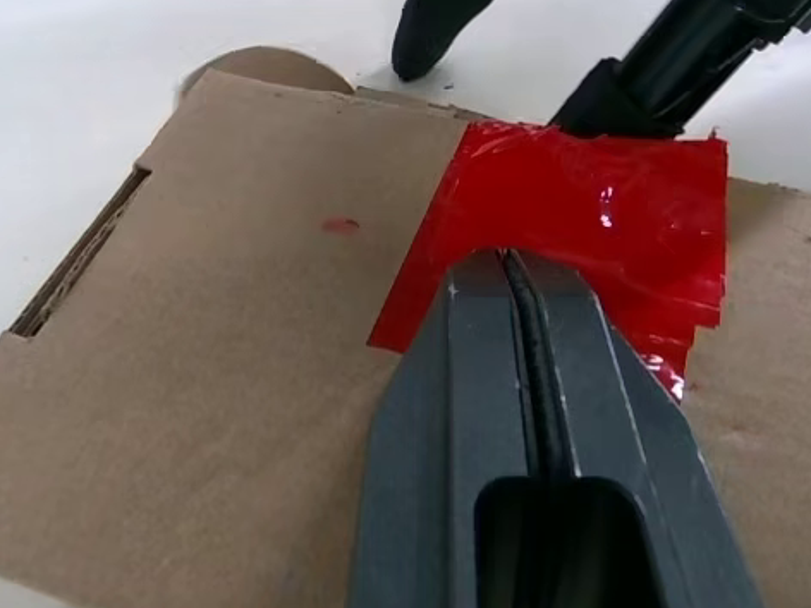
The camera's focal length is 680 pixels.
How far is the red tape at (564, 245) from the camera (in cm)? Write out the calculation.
Physical size ≈ 5.1 cm
Opposite edges: (417, 233), (723, 259)
Apparent size = √((723 - 417)² + (259 - 233)²) = 307 px
Distance = focal length · physical size / apparent size = 680 · 5.1 / 307 = 11.3 cm
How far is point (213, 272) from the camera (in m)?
0.114
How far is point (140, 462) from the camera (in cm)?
9.2
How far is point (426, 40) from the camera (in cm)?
19.5
